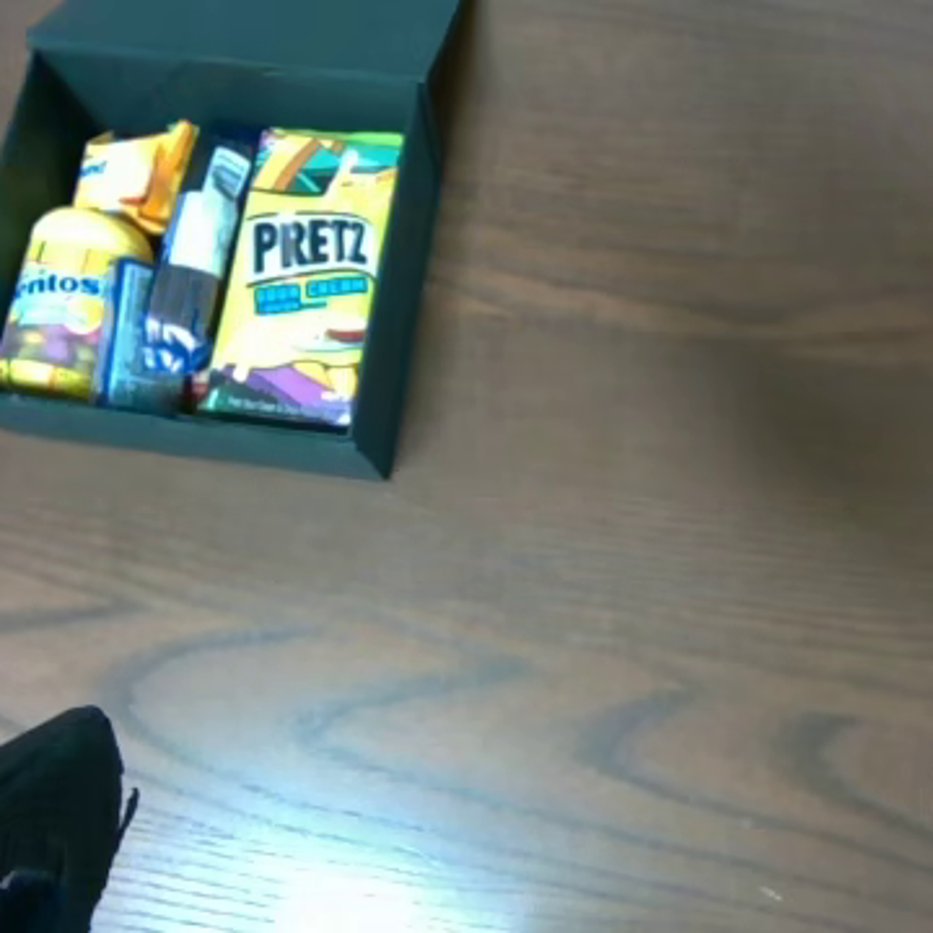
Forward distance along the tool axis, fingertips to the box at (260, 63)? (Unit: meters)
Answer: 0.37
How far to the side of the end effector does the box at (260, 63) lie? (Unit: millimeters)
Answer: 124 to the left
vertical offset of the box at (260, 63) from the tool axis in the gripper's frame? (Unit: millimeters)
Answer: 79 up
